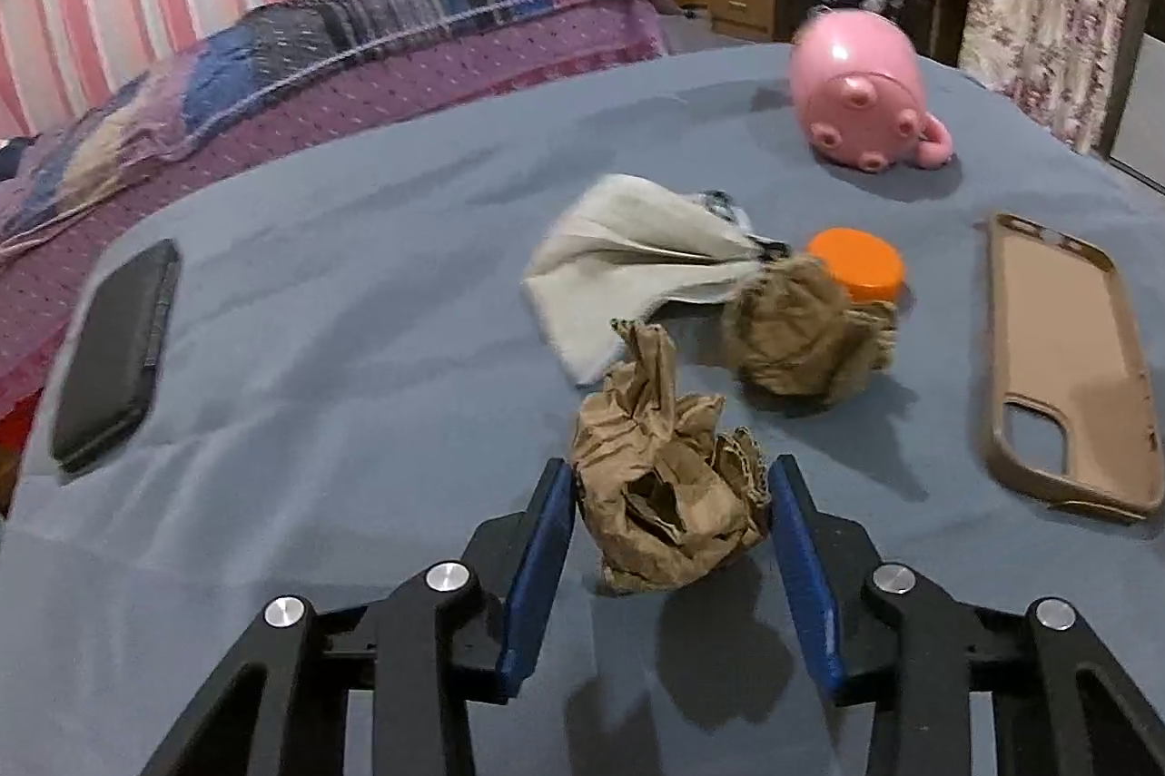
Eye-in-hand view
### If the picture were flipped upside down, would the orange lid be above the crumpled brown paper ball?
[A] yes [B] no
B

### In the camera image, the orange lid is absent from which side of the crumpled brown paper ball: right or left?
[A] left [B] right
A

### A point one quarter of the way from the orange lid toward the crumpled brown paper ball lies on which side of the orange lid, right or left?
[A] right [B] left
B

### Counting pixel rows from the top of the image, which of the orange lid or the crumpled brown paper ball has the higher row index?
[A] the orange lid [B] the crumpled brown paper ball
B

### If the tan phone case at column 1069, row 367 were dragged vertically to the bottom of the photo, would the bottom-right quarter contain it?
[A] no [B] yes
B

